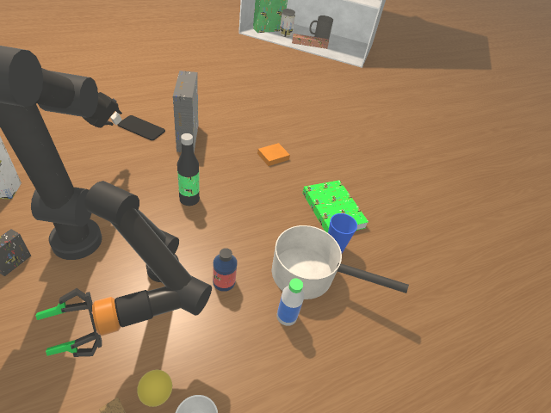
[request] Which is at less depth: the ball @ (154, 388) or the bottle @ (188, 173)?
A. the ball
B. the bottle
[reply] A
[request] Which is at less depth: the pot @ (316, 261) or the spot at pixel (275, 348)?
A. the pot @ (316, 261)
B. the spot at pixel (275, 348)
[reply] B
[request] Which is at less depth: the spot at pixel (310, 164) or the spot at pixel (223, 251)?
A. the spot at pixel (223, 251)
B. the spot at pixel (310, 164)
[reply] A
[request] Which is at less depth: the spot at pixel (66, 117) or the spot at pixel (273, 277)?
A. the spot at pixel (66, 117)
B. the spot at pixel (273, 277)
[reply] B
